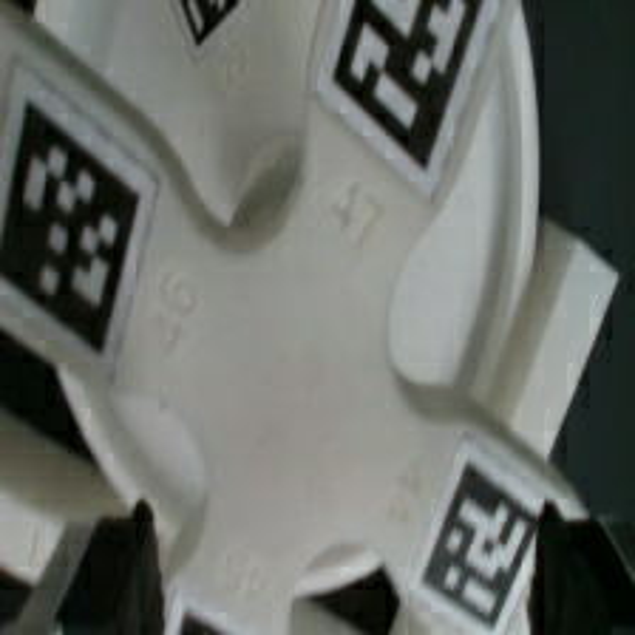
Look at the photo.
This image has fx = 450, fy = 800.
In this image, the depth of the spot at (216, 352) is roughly 8.7 centimetres.
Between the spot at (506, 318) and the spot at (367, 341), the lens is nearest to the spot at (367, 341).
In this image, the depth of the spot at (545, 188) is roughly 20.1 centimetres.
